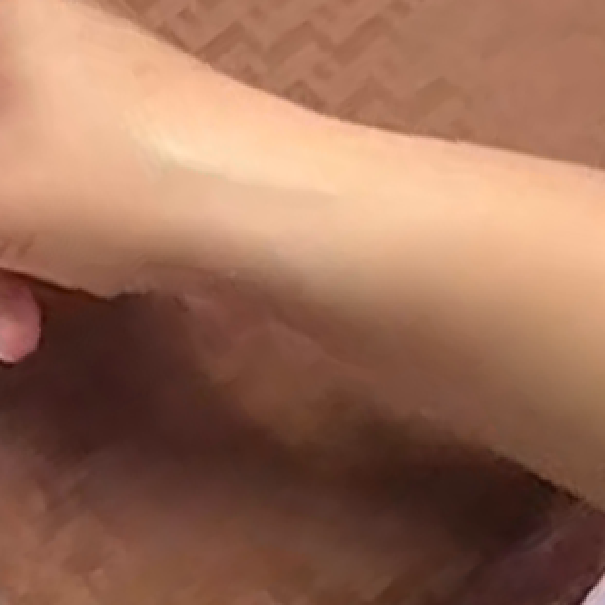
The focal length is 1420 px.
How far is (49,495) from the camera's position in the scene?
1.144 feet

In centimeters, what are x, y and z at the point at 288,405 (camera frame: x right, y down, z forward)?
(-0.4, 2.6, 36.0)

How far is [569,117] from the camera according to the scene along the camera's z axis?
390 mm

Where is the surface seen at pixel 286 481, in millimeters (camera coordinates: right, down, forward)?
(-4, 45, 354)

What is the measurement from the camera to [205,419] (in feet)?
1.189

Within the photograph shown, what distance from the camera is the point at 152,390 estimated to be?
0.366 meters

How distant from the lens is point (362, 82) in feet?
1.297

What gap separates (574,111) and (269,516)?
0.459ft

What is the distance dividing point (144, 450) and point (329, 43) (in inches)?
5.04

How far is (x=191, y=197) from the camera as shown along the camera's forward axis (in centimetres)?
26.9

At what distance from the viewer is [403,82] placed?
0.396 meters

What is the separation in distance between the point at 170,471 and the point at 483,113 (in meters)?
0.130

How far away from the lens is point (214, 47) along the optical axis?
1.305 ft

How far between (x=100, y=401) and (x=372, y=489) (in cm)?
7.4

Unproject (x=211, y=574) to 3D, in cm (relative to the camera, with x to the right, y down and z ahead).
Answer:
(-2.2, 6.6, 34.2)

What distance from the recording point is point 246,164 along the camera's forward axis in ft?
0.889

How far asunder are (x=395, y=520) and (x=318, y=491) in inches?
0.81

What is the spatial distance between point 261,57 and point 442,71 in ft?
0.167
